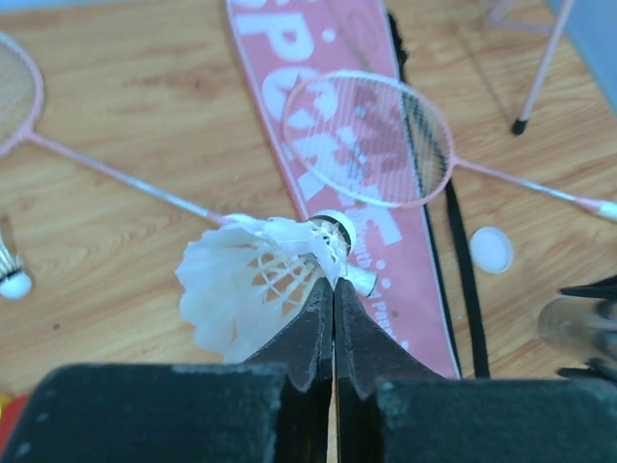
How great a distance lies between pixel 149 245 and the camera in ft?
1.575

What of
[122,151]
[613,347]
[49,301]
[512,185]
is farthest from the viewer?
[512,185]

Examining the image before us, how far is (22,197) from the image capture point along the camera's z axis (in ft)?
1.543

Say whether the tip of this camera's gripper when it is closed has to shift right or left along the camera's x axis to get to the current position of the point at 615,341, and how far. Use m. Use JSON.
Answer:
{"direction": "right", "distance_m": 0.228}

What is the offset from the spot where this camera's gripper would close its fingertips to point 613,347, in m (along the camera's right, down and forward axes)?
(0.228, 0.072, 0.155)

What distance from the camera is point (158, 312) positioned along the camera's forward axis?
459 mm

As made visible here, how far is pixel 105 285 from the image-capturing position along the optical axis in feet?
1.502

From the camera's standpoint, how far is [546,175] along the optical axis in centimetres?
63.0

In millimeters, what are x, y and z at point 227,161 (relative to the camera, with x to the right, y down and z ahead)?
(-101, -87, 531)

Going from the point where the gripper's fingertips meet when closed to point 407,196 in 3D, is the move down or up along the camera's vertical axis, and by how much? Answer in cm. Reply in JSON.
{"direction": "up", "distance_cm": 6.6}

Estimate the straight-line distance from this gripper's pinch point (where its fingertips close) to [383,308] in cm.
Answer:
36.0

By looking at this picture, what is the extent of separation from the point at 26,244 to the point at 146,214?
0.395ft

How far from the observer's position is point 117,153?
506 millimetres

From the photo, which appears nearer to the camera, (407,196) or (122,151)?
(122,151)

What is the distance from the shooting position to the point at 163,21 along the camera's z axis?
57.8cm

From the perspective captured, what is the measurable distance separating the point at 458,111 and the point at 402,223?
9.10 inches

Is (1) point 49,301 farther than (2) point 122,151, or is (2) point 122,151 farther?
(2) point 122,151

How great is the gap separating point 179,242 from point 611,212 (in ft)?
2.064

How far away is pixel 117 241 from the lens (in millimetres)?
474

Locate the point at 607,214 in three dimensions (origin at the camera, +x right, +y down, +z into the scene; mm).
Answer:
(464, -26, 610)

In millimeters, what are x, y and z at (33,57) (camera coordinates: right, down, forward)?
(-331, -210, 525)

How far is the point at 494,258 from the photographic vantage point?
559 mm

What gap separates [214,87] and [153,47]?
3.71 inches

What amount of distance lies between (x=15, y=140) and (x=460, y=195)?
1.802ft

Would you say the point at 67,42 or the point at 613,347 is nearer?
the point at 613,347

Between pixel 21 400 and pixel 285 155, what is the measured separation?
14.43 inches

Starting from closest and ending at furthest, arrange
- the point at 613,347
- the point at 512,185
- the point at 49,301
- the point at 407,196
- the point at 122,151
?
the point at 613,347
the point at 49,301
the point at 122,151
the point at 407,196
the point at 512,185
